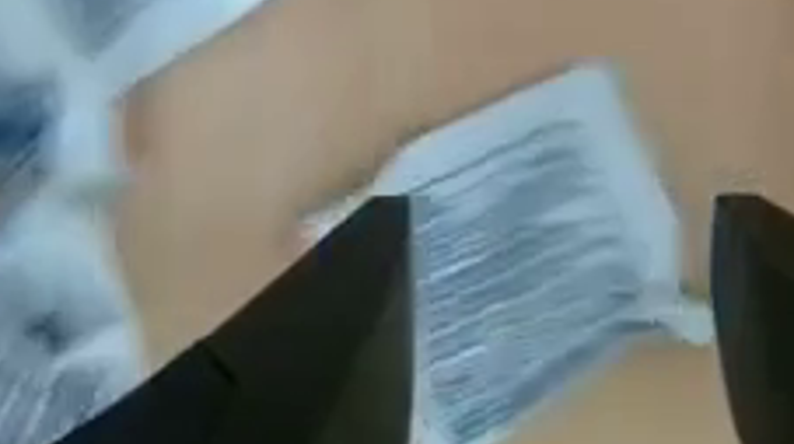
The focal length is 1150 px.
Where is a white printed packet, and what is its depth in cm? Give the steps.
Location: (543, 256)
Edge pixels: (448, 128), (567, 389)
Size in the image = sqrt((567 - 448)^2 + (389 - 128)^2) = 287 px
Real size: about 4.2 cm
Depth = focal length * real size / size in the image = 1150 * 4.2 / 287 = 16.8 cm
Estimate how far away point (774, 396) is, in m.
0.098
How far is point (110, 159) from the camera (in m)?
0.167
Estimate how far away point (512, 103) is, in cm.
16.8
